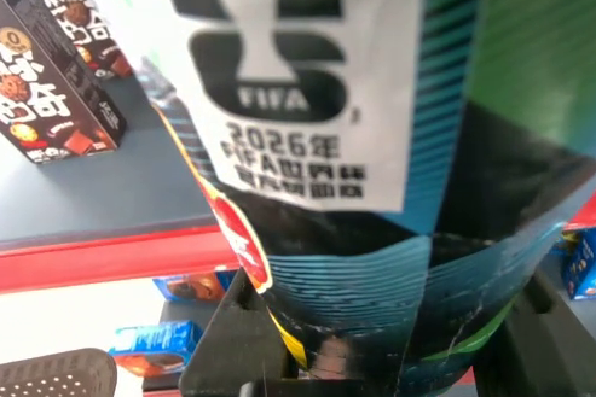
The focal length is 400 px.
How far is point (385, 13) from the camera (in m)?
0.03
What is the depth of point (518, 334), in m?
0.08
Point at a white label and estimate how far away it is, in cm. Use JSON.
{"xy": [293, 79], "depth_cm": 3.5}
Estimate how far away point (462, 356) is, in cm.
7.7
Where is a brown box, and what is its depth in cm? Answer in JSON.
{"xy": [27, 80], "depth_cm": 32.1}
